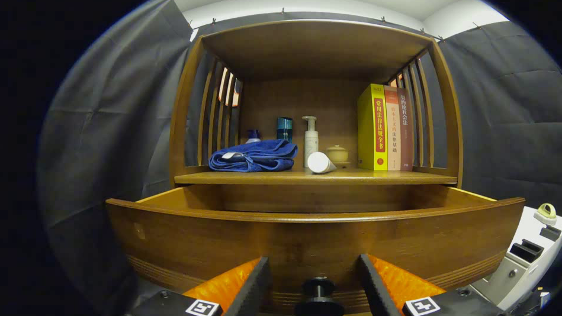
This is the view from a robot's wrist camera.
Input: Tell me how far into the scene the dark teal bottle at (284, 127) sits, measured from the camera. Report lengths in metres.
Output: Roughly 0.62 metres.
Input: What's the depth to the white pump bottle at (311, 140) (metres)?
Output: Roughly 0.62 metres.
Input: Now find how far the yellow book at (373, 126) is from the small beige lidded jar at (338, 154). Report lengths in metres.
Output: Roughly 0.15 metres.
Input: How far into the scene is the small beige lidded jar at (338, 154), counting from the camera (metres)?
Output: Roughly 0.57 metres.
Input: Which sits in front relative to the camera, the folded blue towel at (254, 155) or pixel (355, 283)?
Output: Pixel (355, 283).
